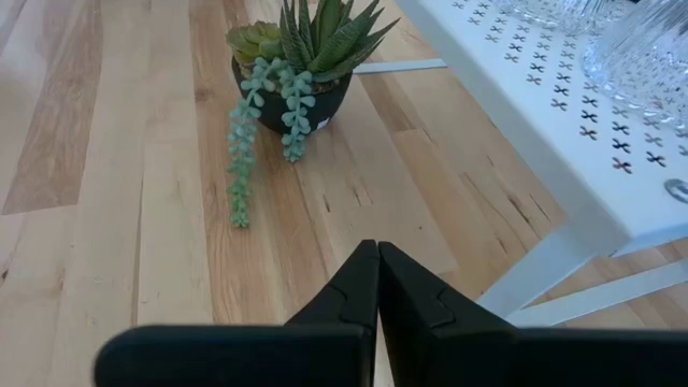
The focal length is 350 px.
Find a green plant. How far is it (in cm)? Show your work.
Position in the image: (328, 43)
Opposite edges: (281, 41), (381, 41)
Size in pixels = 381 − 281 = 100 px
Physical size ≈ 7.4 cm
Depth = focal length × physical size ÷ size in pixels = 350 × 7.4 ÷ 100 = 25.9 cm
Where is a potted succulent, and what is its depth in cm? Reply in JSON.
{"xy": [297, 58], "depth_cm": 26.0}
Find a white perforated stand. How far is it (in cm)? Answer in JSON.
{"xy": [600, 152], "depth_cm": 11.8}
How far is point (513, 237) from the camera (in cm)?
28.5
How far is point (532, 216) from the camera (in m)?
0.30
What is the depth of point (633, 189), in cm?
10.9
